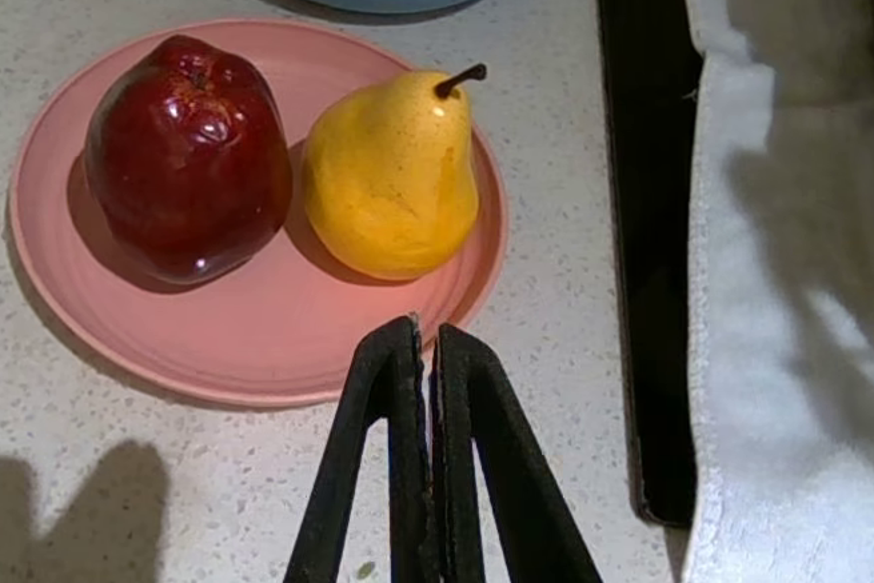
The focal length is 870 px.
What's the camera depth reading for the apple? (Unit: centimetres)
29.4
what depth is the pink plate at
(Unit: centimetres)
35.0
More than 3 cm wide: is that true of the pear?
yes
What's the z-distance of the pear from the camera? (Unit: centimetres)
32.0
